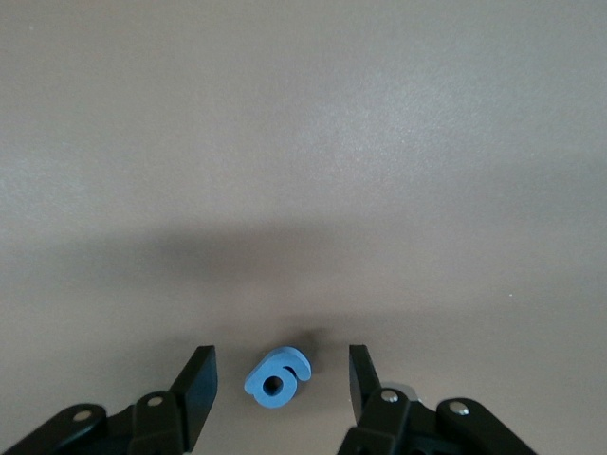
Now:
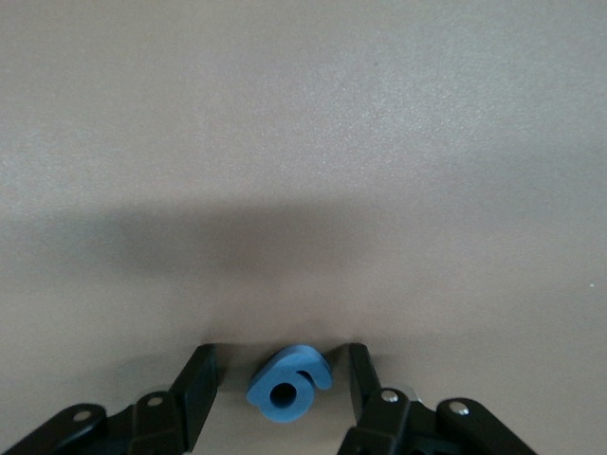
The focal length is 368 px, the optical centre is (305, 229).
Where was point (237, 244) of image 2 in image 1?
[231, 260]
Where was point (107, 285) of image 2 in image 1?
[127, 296]
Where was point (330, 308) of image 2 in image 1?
[307, 310]
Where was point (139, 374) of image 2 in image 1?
[154, 369]
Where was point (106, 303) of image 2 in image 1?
[127, 311]
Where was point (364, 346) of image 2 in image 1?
on the gripper
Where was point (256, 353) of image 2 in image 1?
[249, 348]
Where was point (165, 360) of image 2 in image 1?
[175, 357]
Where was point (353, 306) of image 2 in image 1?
[326, 308]
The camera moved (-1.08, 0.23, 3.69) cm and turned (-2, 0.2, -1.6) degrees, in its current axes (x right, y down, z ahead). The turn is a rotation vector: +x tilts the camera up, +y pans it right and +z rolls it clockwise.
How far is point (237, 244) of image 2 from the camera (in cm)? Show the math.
Same point in image 1: (231, 260)
Lens distortion: small
With the camera's turn undone = (231, 260) rotated by (2, -0.2, 1.6) degrees = (229, 245)
Parallax in x = 229 - 237 = -8 px, too small to triangulate
Depth ≈ 14.6 cm
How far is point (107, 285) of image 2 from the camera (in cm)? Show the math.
Same point in image 1: (127, 296)
Lens distortion: small
With the camera's turn undone = (127, 296) rotated by (2, -0.2, 1.6) degrees = (125, 278)
Parallax in x = 125 - 107 = 18 px
Pixels from centre = 125 - 305 = -180 px
Depth = (focal length · move right - pixels from centre · move ahead) / parallax = (368 · (-1.08) - (-180) · 3.69) / 18 = (-397.44 - (-664.2)) / 18 = 266.76 / 18 = 14.8 cm
